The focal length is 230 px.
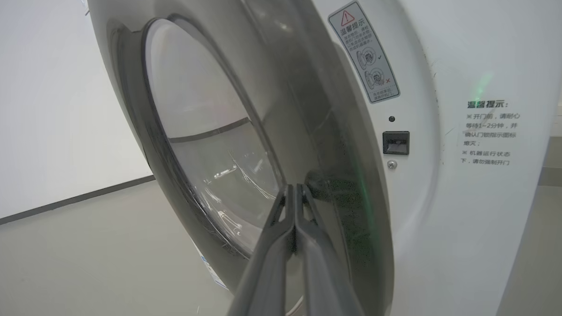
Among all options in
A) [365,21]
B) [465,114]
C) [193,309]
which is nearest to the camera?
[465,114]

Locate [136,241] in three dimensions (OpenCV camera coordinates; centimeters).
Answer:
(-70.8, 40.7, 110.2)

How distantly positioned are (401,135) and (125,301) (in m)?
1.00

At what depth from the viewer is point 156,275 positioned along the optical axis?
2.768 ft

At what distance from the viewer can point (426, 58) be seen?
17.4 cm

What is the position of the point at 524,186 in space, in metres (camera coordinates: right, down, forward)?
(0.182, 0.021, 0.160)

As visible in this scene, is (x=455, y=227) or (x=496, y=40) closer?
(x=496, y=40)

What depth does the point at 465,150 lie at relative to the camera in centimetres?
17.4

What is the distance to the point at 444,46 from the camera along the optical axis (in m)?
0.16

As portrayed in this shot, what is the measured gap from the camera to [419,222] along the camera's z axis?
22.6 centimetres

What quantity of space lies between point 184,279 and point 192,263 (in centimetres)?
8.2

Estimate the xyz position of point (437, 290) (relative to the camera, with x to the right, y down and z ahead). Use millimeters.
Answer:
(180, 152, 244)

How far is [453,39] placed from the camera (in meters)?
0.15

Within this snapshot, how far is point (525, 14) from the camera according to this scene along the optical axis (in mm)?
127

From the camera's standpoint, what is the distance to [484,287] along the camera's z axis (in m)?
0.21

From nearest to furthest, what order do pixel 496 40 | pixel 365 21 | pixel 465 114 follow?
1. pixel 496 40
2. pixel 465 114
3. pixel 365 21

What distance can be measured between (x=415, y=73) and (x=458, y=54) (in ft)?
0.11

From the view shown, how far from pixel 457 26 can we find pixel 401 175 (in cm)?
13.3

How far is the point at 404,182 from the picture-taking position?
9.10 inches

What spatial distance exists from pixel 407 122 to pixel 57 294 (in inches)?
50.39

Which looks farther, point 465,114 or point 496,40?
point 465,114

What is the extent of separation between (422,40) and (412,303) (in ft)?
0.98

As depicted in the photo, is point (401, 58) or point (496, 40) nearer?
point (496, 40)
